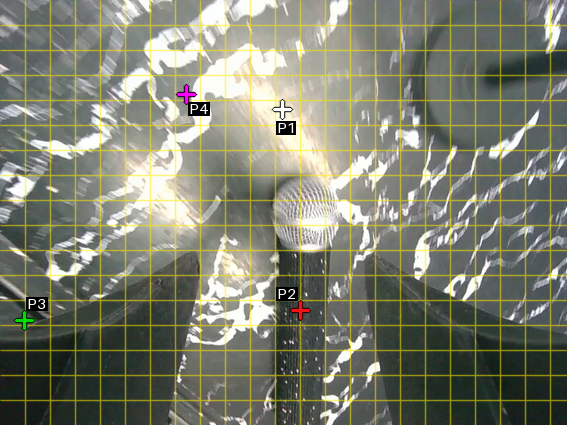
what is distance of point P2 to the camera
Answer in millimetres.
265 millimeters
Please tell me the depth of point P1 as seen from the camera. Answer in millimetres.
263 millimeters
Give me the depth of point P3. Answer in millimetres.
275 millimeters
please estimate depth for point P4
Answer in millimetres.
251 millimeters
